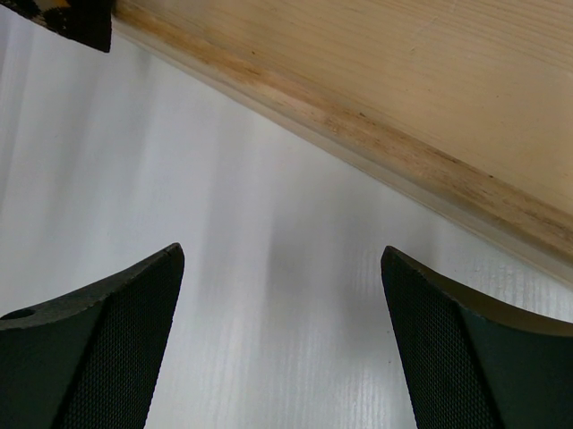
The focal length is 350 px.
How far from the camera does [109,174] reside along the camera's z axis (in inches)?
11.29

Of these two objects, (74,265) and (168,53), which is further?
(74,265)

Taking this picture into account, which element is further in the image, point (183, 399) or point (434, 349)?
point (183, 399)

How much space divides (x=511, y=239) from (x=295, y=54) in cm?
17.7

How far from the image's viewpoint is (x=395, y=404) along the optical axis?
0.609ft

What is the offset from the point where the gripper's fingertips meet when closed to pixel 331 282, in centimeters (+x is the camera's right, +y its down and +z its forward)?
(2.9, 2.3, 5.9)

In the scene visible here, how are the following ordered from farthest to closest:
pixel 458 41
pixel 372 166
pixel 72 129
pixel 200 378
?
pixel 72 129 > pixel 200 378 > pixel 458 41 > pixel 372 166

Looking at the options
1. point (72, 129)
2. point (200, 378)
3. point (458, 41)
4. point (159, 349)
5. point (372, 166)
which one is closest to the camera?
point (159, 349)

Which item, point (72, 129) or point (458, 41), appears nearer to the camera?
point (458, 41)

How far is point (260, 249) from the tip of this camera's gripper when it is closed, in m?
0.080

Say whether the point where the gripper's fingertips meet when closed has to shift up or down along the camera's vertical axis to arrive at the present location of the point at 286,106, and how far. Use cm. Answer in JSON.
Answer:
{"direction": "up", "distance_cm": 7.5}

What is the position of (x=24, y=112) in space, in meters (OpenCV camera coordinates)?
(-0.260, -0.101, 0.342)

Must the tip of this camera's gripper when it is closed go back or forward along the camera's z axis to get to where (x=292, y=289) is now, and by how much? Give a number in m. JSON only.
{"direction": "forward", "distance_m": 0.067}

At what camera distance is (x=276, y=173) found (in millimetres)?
234

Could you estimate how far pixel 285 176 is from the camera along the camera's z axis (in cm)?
23.2

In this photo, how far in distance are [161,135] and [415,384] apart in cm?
24.5

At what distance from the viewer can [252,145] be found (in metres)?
0.244

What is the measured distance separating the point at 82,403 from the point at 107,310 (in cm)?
2.1

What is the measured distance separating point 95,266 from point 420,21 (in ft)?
0.950

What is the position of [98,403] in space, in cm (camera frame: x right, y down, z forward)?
(-4.6, 4.6, 8.3)

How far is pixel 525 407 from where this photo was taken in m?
0.064

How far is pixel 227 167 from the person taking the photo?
0.248 meters

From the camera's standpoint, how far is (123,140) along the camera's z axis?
28.8 centimetres

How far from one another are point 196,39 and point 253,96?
0.056 m

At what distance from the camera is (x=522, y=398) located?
63mm

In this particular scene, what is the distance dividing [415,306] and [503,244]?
8.3 centimetres

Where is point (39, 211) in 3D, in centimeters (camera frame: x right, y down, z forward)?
(-22.1, -0.2, 30.9)
